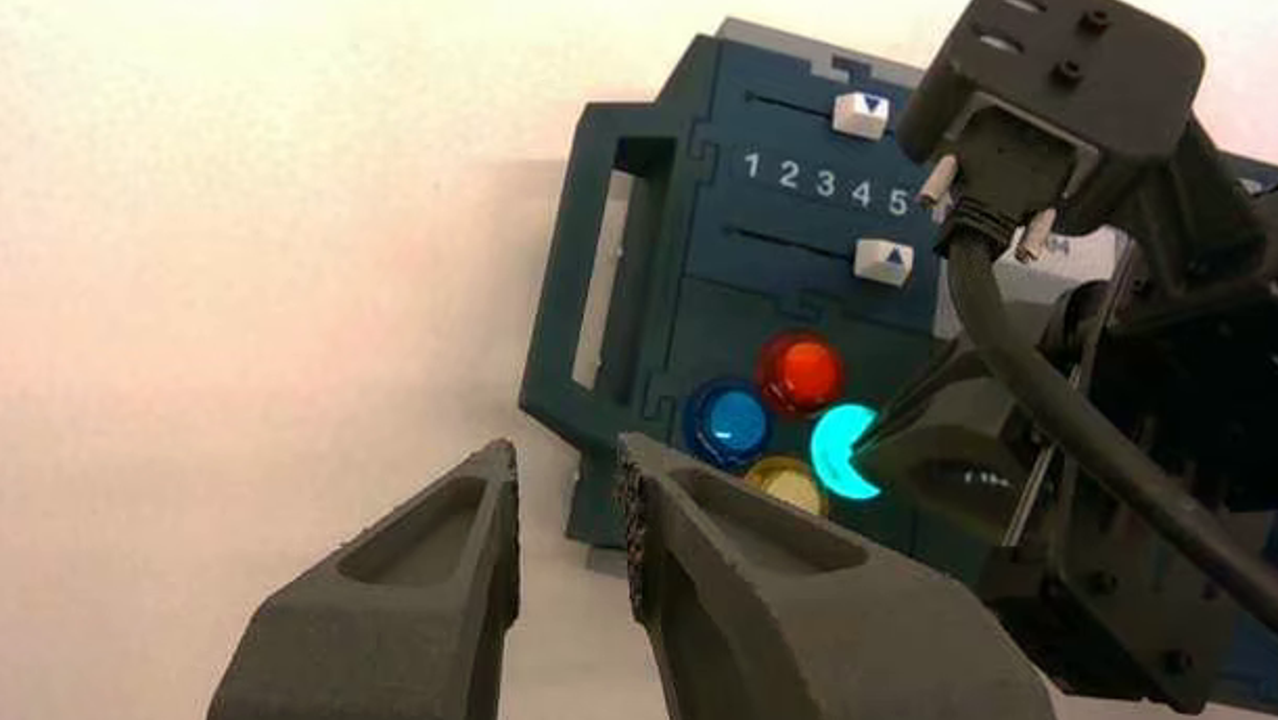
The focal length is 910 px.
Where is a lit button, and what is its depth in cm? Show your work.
Location: (843, 448)
Edge pixels: (841, 405), (846, 499)
Span in the image = √((846 - 841)² + (499 - 405)²) = 94 px
True span ≈ 3.3 cm
Depth = focal length · true span / span in the image = 910 · 3.3 / 94 = 31.9 cm
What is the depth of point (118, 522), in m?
0.369
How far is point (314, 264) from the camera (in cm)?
40.2
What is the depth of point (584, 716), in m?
0.376
